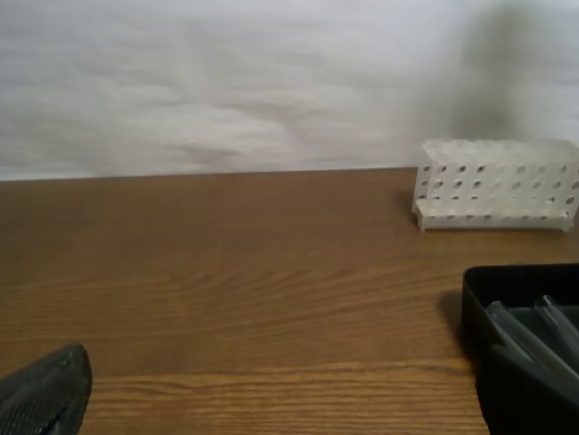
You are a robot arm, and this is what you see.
Is the rack near (501, 184) rightward of where the gripper currently is? (Y/N)
Answer:
Y.
How much lateral travel brings the tool tip in line with the tray near (566, 275)? Give it in inches. No need to be exact. Use signs: + is right.
Answer:
+9
In the direction the gripper is pointing, how far off is the tray near (566, 275)? Give it in inches. No need to be exact.
Answer:
9
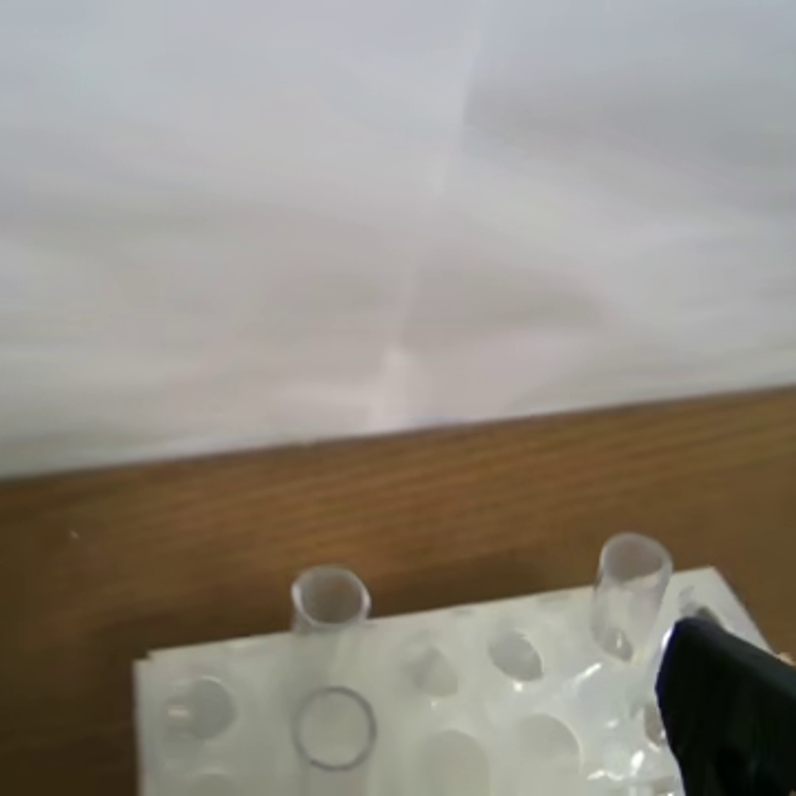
Is the rack near (465, 690) rightward of where the gripper currently is? (Y/N)
Answer:
Y.
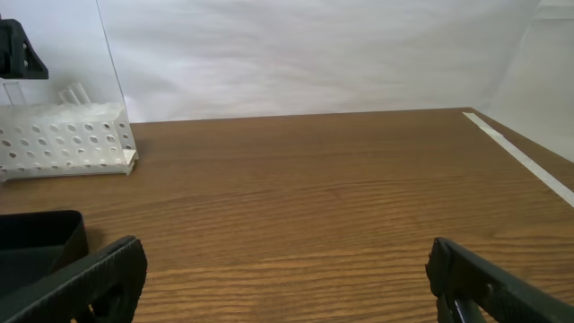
Is the rack near (65, 139) rightward of where the gripper currently is? (Y/N)
Answer:
N.
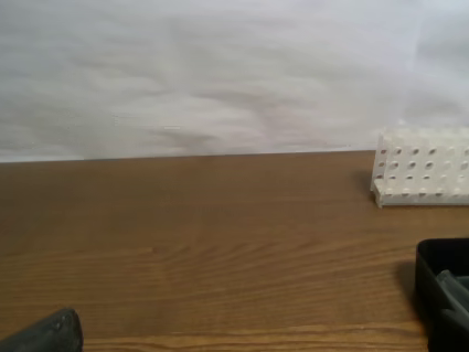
Is the tray near (432, 275) rightward of where the gripper currently is? (Y/N)
Answer:
Y.
